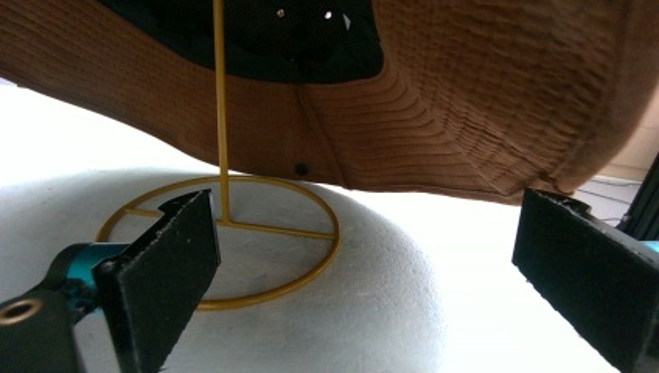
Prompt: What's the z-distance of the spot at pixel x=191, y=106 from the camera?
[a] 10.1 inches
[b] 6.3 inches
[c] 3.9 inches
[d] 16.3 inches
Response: a

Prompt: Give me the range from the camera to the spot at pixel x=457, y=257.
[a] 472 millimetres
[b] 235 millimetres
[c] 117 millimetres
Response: b

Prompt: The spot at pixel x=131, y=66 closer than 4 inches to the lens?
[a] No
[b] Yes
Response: a

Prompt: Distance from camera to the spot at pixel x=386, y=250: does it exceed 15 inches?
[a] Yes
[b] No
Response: b

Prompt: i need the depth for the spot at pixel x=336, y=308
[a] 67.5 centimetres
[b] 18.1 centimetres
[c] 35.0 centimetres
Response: b

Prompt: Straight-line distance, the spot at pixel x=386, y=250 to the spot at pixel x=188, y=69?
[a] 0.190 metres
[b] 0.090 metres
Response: a

